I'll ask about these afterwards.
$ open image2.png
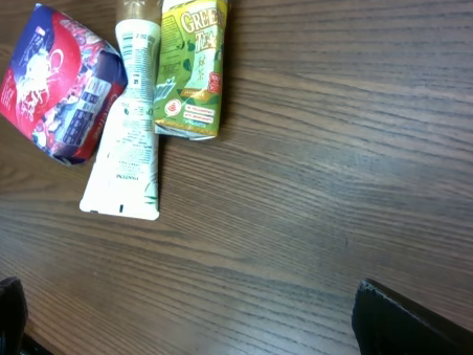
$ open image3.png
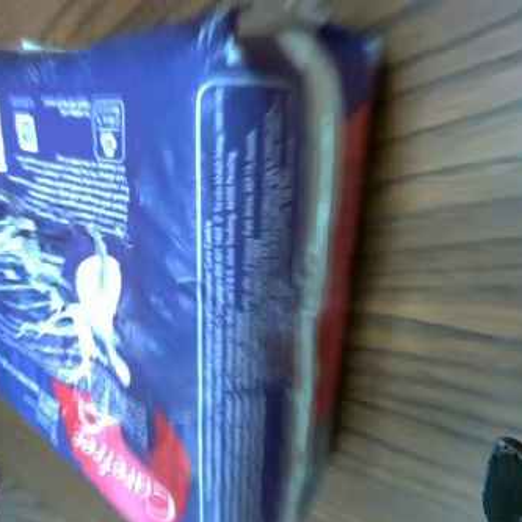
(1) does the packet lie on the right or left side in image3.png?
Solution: Left
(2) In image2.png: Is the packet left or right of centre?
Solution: Left
